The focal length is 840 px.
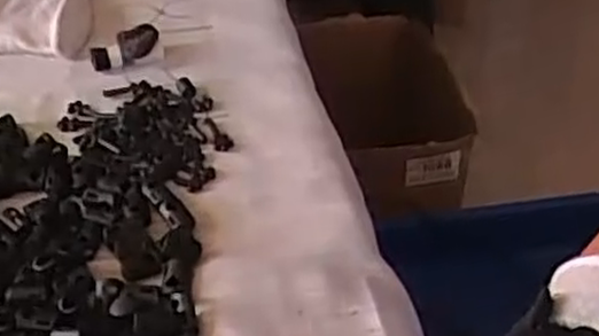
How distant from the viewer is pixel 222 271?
41.1 cm

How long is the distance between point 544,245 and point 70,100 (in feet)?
1.452

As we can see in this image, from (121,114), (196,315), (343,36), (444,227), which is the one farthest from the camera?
(343,36)

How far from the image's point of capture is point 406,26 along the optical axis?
84.9 cm

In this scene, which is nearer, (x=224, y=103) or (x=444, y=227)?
(x=224, y=103)

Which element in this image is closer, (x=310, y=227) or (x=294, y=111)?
(x=310, y=227)

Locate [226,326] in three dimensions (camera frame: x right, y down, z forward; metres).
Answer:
(-0.034, 0.074, 0.391)

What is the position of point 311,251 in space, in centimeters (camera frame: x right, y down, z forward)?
(0.6, 4.2, 42.2)

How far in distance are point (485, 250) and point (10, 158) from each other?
17.02 inches

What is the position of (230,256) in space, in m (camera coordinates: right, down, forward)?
(-0.035, 0.044, 0.419)

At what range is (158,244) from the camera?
42.1 cm

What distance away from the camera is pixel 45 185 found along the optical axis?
45.6 cm

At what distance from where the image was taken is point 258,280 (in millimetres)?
410

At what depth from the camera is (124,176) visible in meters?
0.463

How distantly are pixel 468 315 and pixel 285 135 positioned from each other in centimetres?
32.8

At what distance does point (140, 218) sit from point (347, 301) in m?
0.117

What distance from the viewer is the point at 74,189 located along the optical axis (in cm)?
45.3

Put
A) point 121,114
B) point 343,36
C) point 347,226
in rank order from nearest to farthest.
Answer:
point 347,226 < point 121,114 < point 343,36

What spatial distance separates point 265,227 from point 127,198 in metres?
0.077

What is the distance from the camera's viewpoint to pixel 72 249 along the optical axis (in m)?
0.417

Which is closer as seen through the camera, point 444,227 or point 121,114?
point 121,114

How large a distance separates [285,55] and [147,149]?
0.361 ft

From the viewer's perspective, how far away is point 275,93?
0.505 metres
